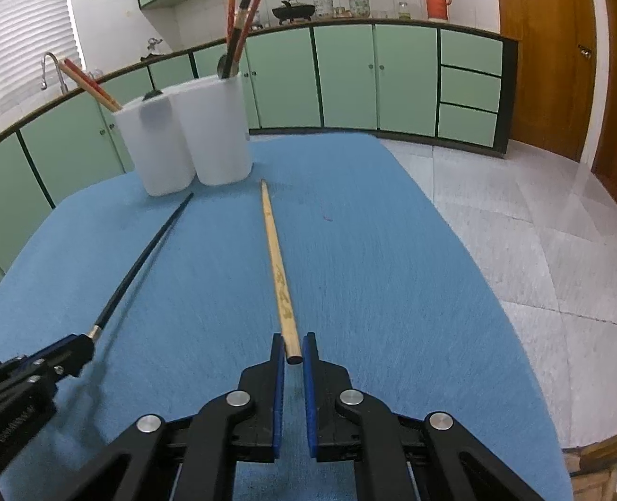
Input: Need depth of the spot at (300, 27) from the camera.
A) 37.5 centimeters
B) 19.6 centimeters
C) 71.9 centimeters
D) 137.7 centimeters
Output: D) 137.7 centimeters
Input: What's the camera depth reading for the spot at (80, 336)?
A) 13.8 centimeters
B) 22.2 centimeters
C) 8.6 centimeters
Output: A) 13.8 centimeters
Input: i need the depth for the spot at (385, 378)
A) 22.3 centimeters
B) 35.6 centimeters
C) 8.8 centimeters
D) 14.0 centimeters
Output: D) 14.0 centimeters
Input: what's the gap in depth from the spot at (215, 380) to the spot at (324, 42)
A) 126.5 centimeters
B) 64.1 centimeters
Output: A) 126.5 centimeters
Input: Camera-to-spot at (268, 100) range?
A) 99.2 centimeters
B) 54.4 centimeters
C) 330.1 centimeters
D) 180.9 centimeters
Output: D) 180.9 centimeters
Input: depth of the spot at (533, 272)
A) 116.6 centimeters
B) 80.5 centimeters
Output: B) 80.5 centimeters
